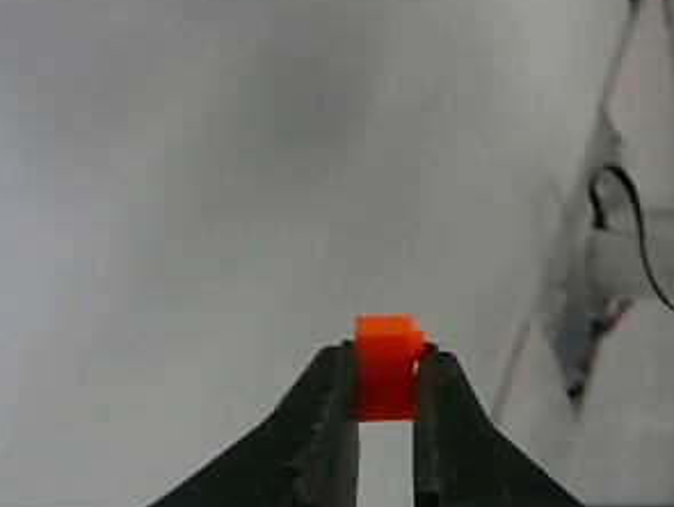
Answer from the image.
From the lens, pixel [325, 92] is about 14 in away.
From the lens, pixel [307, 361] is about 14 in away.
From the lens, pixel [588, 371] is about 26 in away.
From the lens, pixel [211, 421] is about 12 in away.
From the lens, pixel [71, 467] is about 10 in away.
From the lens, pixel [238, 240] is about 12 in away.
